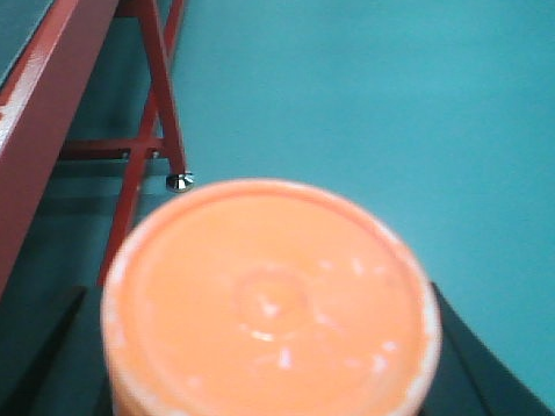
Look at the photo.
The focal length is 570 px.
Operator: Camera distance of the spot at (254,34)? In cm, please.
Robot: 210.2
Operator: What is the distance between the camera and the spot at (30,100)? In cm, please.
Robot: 61.0
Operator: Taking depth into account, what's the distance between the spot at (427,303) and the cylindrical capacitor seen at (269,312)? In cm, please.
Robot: 2.5
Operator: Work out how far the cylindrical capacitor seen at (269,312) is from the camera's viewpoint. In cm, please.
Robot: 8.9
